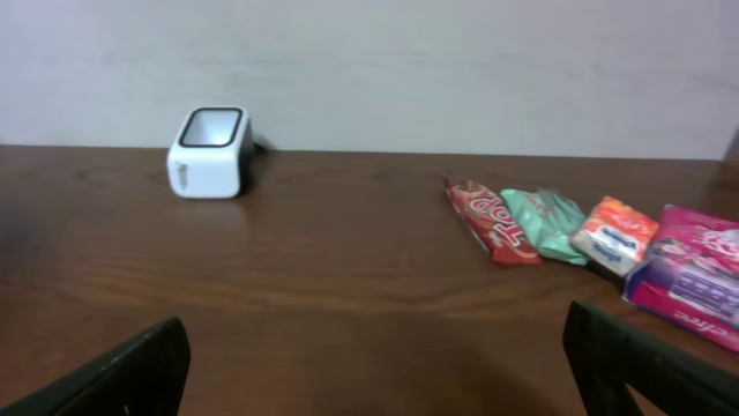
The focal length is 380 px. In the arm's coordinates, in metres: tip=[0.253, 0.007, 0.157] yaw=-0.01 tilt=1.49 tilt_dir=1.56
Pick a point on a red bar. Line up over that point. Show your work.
Red bar: at (491, 220)
Where the gripper would land: below the picture
Gap right in the picture ≈ 0.133 m
Gap up in the picture ≈ 0.283 m
Picture right, in the arm's axes = (cos(yaw), sin(yaw)) = (cos(-0.01), sin(-0.01)) = (1.000, -0.010)
Picture up, in the arm's axes = (-sin(yaw), cos(yaw)) = (0.010, 1.000)
Move = gap right · picture right + gap up · picture up = 0.133 · (1.000, -0.010) + 0.283 · (0.010, 1.000) = (0.136, 0.282) m
Target = tip + move = (0.253, 0.007) + (0.136, 0.282) = (0.389, 0.289) m
Distance to move = √(0.136² + 0.282²) = 0.313 m
Lined up before the move (within 0.02 m)? 0.313 ≥ 0.02, so no
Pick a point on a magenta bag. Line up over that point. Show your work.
Magenta bag: at (693, 277)
Where the gripper would land: below the picture
Gap right in the picture ≈ 0.254 m
Gap up in the picture ≈ 0.164 m
Picture right, in the arm's axes = (cos(yaw), sin(yaw)) = (cos(-0.01), sin(-0.01)) = (1.000, -0.010)
Picture up, in the arm's axes = (-sin(yaw), cos(yaw)) = (0.010, 1.000)
Move = gap right · picture right + gap up · picture up = 0.254 · (1.000, -0.010) + 0.164 · (0.010, 1.000) = (0.256, 0.161) m
Target = tip + move = (0.253, 0.007) + (0.256, 0.161) = (0.509, 0.168) m
Distance to move = √(0.256² + 0.161²) = 0.302 m
Lined up before the move (within 0.02 m)? 0.302 ≥ 0.02, so no
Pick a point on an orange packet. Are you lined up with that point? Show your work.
Orange packet: at (616, 235)
Where the gripper would land: below the picture
Gap right in the picture ≈ 0.222 m
Gap up in the picture ≈ 0.215 m
Picture right, in the arm's axes = (cos(yaw), sin(yaw)) = (cos(-0.01), sin(-0.01)) = (1.000, -0.010)
Picture up, in the arm's axes = (-sin(yaw), cos(yaw)) = (0.010, 1.000)
Move = gap right · picture right + gap up · picture up = 0.222 · (1.000, -0.010) + 0.215 · (0.010, 1.000) = (0.224, 0.213) m
Target = tip + move = (0.253, 0.007) + (0.224, 0.213) = (0.477, 0.220) m
Distance to move = √(0.224² + 0.213²) = 0.309 m
Lined up (within 0.02 m)? 0.309 ≥ 0.02, so no
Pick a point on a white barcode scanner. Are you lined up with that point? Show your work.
White barcode scanner: at (210, 153)
Where the gripper would land: below the picture
Gap right in the picture ≈ -0.194 m
Gap up in the picture ≈ 0.363 m
Picture right, in the arm's axes = (cos(yaw), sin(yaw)) = (cos(-0.01), sin(-0.01)) = (1.000, -0.010)
Picture up, in the arm's axes = (-sin(yaw), cos(yaw)) = (0.010, 1.000)
Move = gap right · picture right + gap up · picture up = -0.194 · (1.000, -0.010) + 0.363 · (0.010, 1.000) = (-0.190, 0.365) m
Target = tip + move = (0.253, 0.007) + (-0.190, 0.365) = (0.063, 0.372) m
Distance to move = √((-0.190)² + 0.365²) = 0.411 m
Lined up (within 0.02 m)? 0.411 ≥ 0.02, so no
